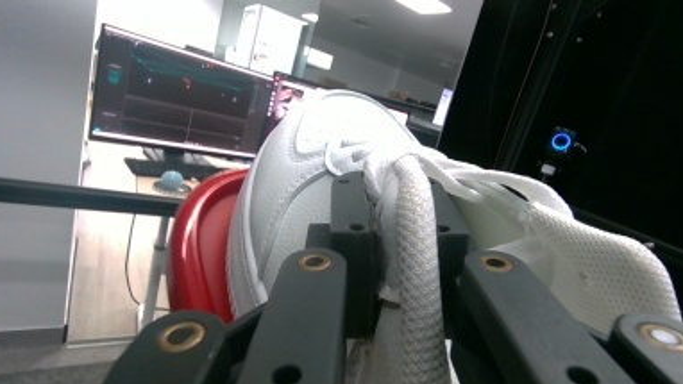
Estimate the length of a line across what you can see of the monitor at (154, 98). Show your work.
Actual span ≈ 59.7 cm
Edges: (95, 80), (262, 132)
Apparent span = √((262 - 95)² + (132 - 80)²) = 175 px
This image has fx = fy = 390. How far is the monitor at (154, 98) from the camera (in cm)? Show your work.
Depth = focal length · actual span / apparent span = 390 · 59.7 / 175 = 133.0 cm
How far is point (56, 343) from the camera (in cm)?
139.7
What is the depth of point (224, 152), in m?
1.55
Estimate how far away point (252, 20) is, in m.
4.16
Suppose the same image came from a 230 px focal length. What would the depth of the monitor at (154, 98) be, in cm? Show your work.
Depth = focal length · actual span / apparent span = 230 · 59.7 / 175 = 78.5 cm
